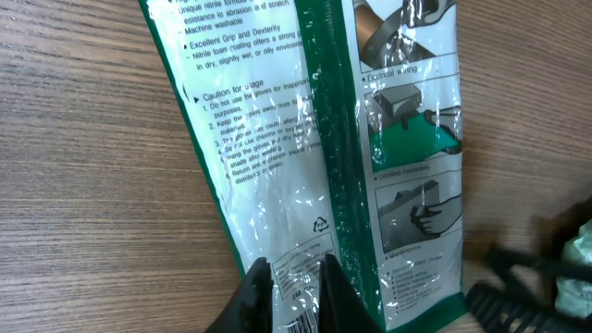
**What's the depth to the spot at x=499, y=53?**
6.5in

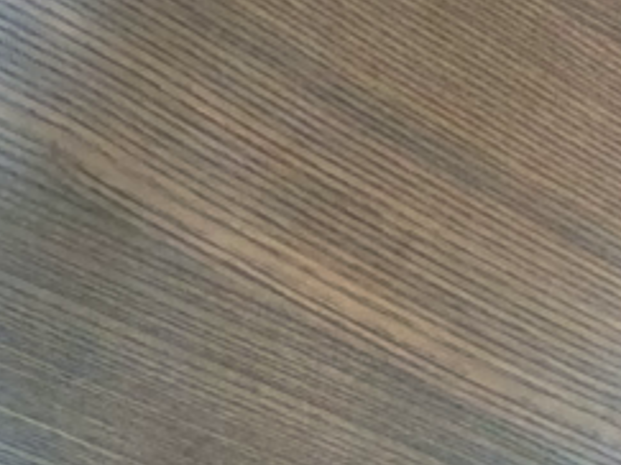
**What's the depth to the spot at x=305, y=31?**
8.4in

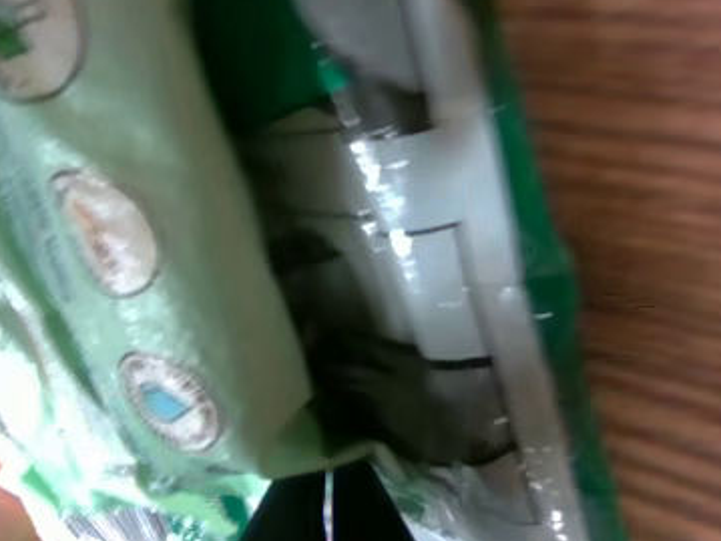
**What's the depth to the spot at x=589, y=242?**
2.7in

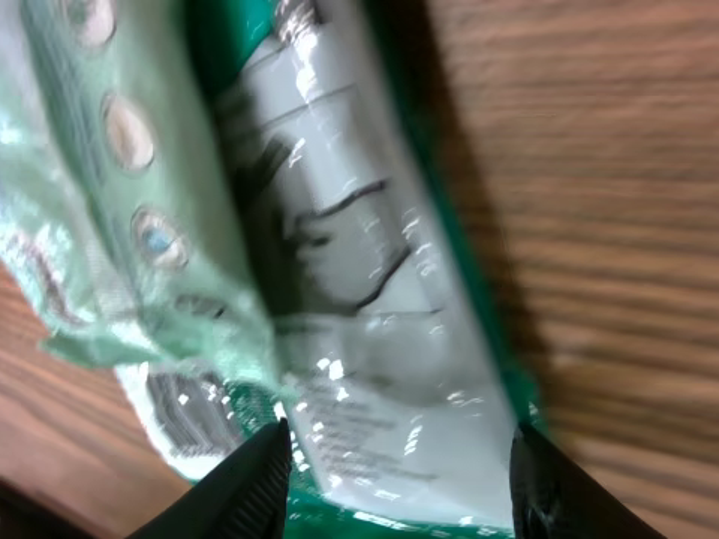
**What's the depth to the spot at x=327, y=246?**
3.4in

